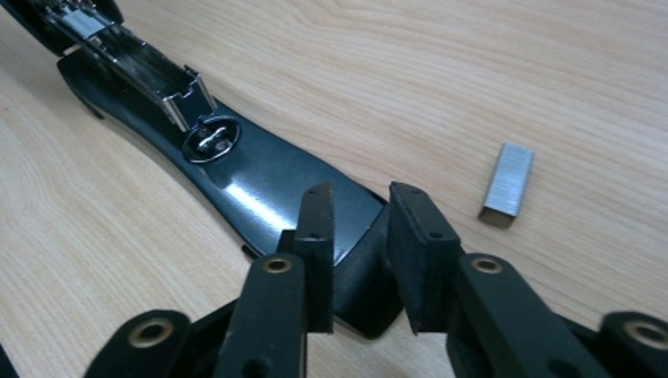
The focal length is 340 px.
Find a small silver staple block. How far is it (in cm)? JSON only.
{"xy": [506, 189], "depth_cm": 13.5}
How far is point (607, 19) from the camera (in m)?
0.201
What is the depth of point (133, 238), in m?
0.152
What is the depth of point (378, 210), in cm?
13.1
